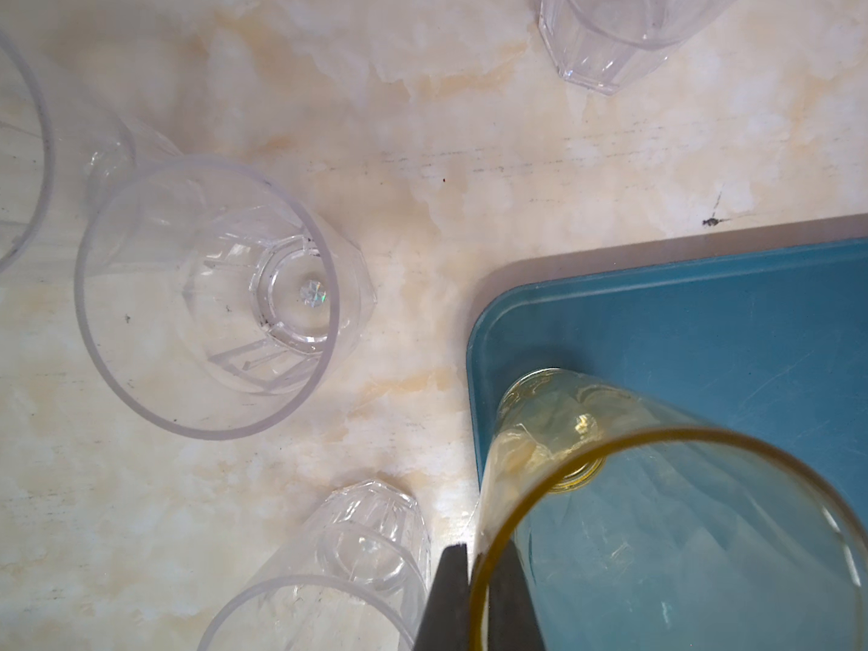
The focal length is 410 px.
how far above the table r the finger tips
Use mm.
125
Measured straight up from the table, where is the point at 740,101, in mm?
0
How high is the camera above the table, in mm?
214
